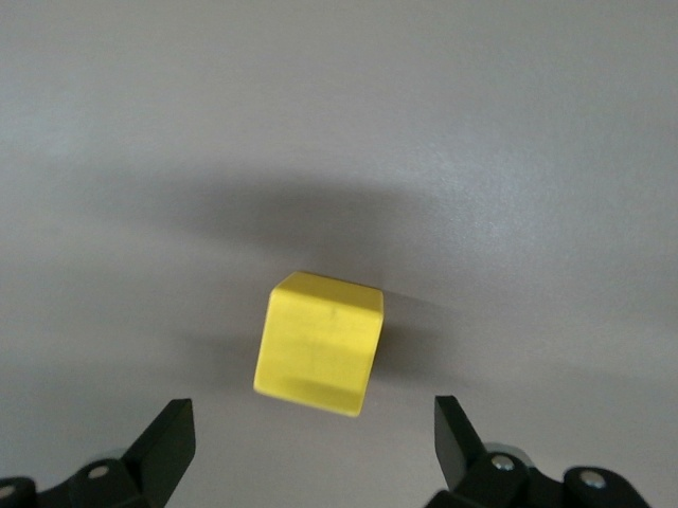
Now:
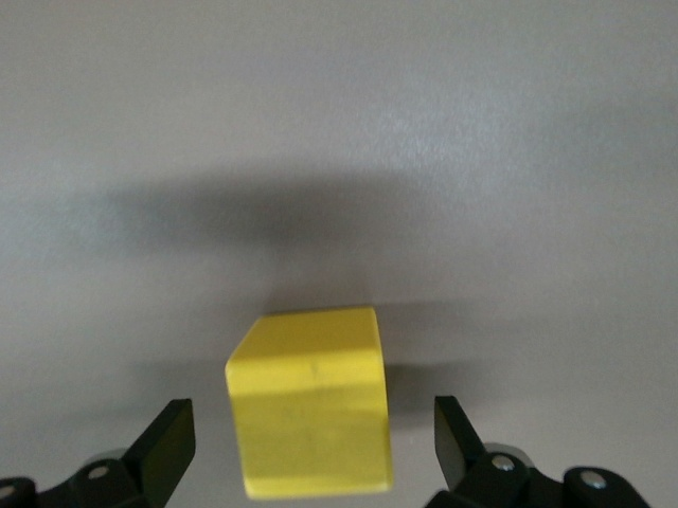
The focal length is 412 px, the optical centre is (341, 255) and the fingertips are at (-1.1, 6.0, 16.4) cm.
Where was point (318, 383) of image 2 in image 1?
[333, 322]
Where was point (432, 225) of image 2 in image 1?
[445, 245]
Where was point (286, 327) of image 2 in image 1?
[316, 282]
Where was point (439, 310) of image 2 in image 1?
[433, 308]
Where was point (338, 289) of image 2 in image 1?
[360, 270]
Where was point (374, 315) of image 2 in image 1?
[382, 296]
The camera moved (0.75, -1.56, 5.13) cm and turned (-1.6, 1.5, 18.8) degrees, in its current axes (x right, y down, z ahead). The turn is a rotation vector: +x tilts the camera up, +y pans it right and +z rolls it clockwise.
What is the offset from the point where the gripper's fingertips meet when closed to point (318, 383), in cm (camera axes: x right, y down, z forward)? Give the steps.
Match in image 1: (333, 322)
Lens distortion: small
With the camera's turn undone = (333, 322) rotated by (1.6, -1.5, -18.8) degrees = (343, 311)
Disparity in y = 311 - 383 = -72 px
Pixels from centre = 311 - 255 = 56 px
Depth = (focal length * move down - pixels from centre * move ahead) / disparity = (412 * (-1.56) - 56 * 5.13) / (-72) = (-642.72 - 287.28) / (-72) = -930 / (-72) = 12.9 cm
Right of the camera = (x - centre x) * depth / focal length = (318 - 341) * 12.9 / 412 = -0.7 cm
Down from the camera = (y - centre y) * depth / focal length = (383 - 255) * 12.9 / 412 = 4.0 cm
From the fingertips = (right, down, depth) - fingertips = (-0.7, 4.0, 12.9) - (-1.1, 6.0, 16.4) = (0.4, -2.0, -3.5) cm
Would the fingertips close on that exact spot? no
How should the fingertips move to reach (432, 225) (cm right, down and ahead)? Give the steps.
Match in image 1: (445, 245)
Lens distortion: small
With the camera's turn undone = (445, 245) rotated by (1.6, -1.5, -18.8) degrees = (423, 203)
Disparity in y = 203 - 225 = -22 px
Pixels from centre = 203 - 255 = -52 px
Depth = (focal length * move down - pixels from centre * move ahead) / disparity = (412 * (-1.56) - (-52) * 5.13) / (-22) = (-642.72 - (-266.76)) / (-22) = -375.96 / (-22) = 17.1 cm
Right of the camera = (x - centre x) * depth / focal length = (432 - 341) * 17.1 / 412 = 3.8 cm
Down from the camera = (y - centre y) * depth / focal length = (225 - 255) * 17.1 / 412 = -1.2 cm
From the fingertips = (right, down, depth) - fingertips = (3.8, -1.2, 17.1) - (-1.1, 6.0, 16.4) = (4.9, -7.2, 0.7) cm
Would the fingertips close on that exact spot? no
